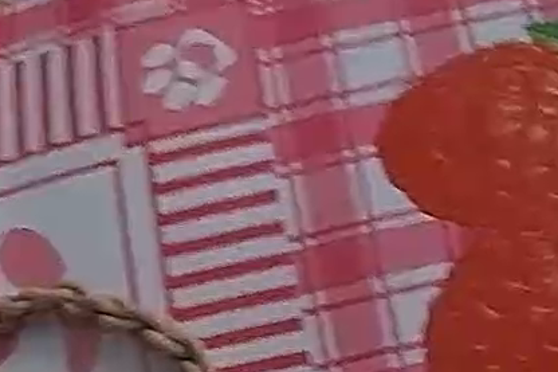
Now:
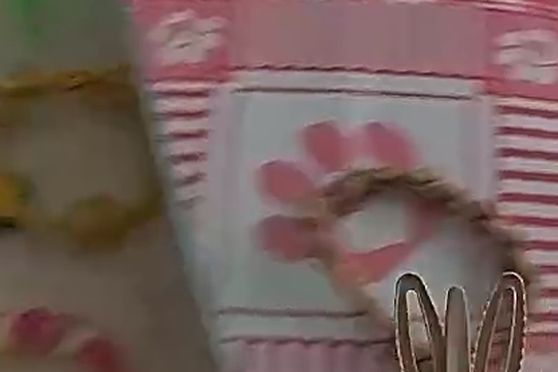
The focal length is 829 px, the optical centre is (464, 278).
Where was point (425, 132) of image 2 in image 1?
[69, 225]
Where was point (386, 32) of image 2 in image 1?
[12, 104]
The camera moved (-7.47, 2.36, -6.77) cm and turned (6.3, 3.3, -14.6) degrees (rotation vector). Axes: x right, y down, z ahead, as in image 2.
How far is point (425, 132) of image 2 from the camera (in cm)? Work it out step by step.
Same point in image 1: (69, 225)
Lens distortion: too large to triangulate
Estimated depth ≈ 21.7 cm
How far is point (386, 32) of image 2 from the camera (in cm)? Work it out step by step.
Same point in image 1: (12, 104)
Lens distortion: too large to triangulate
Estimated depth ≈ 22.4 cm
